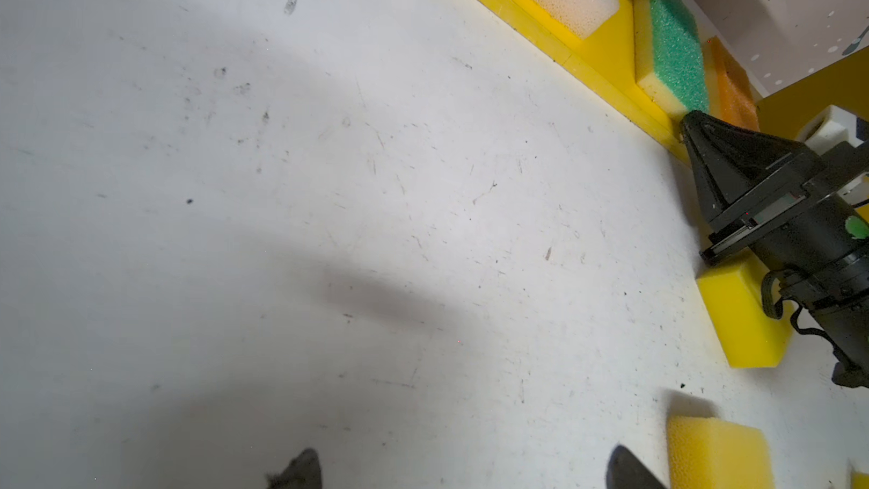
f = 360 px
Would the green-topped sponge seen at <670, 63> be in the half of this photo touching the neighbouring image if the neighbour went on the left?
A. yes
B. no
B

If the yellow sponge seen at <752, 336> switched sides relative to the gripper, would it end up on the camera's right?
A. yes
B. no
B

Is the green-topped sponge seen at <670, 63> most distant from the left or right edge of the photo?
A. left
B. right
A

